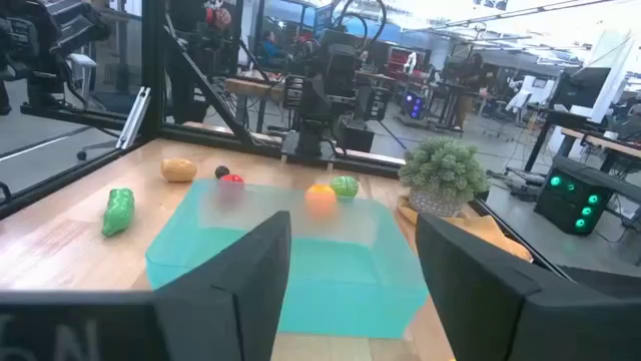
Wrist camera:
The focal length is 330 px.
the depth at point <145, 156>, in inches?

24.5 in

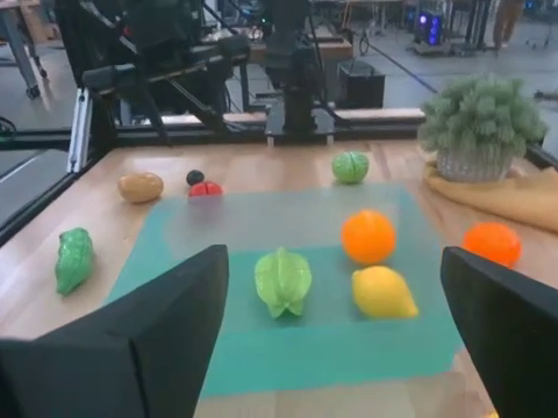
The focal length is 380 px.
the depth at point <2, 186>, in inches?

102.2 in

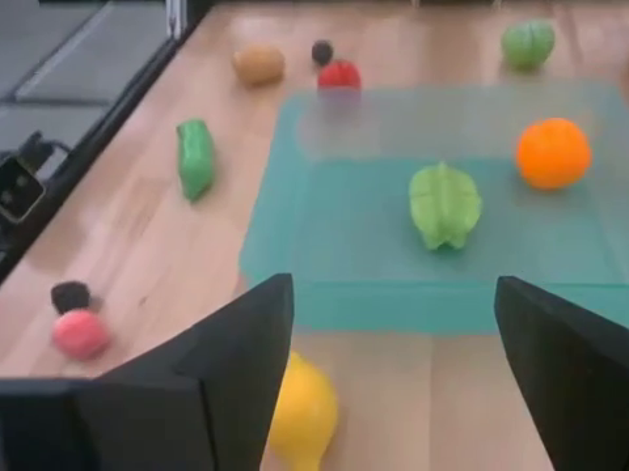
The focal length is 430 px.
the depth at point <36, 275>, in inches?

13.8 in

